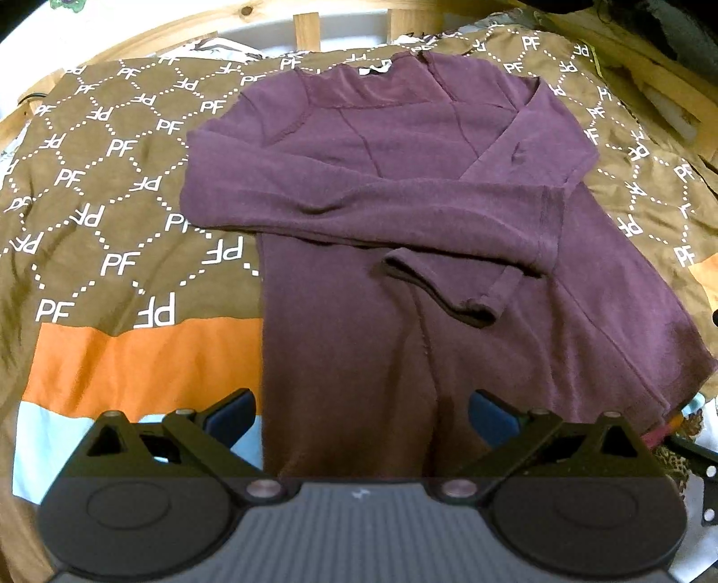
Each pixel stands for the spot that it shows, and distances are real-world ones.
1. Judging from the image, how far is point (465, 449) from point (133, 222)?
0.324 meters
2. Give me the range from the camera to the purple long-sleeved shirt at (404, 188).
0.269 meters
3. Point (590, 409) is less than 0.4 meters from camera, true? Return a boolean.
true
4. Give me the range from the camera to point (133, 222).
0.251 meters
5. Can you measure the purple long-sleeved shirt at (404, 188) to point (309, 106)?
0.207 meters
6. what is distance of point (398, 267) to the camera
0.225 meters
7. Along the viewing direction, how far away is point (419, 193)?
0.264 meters
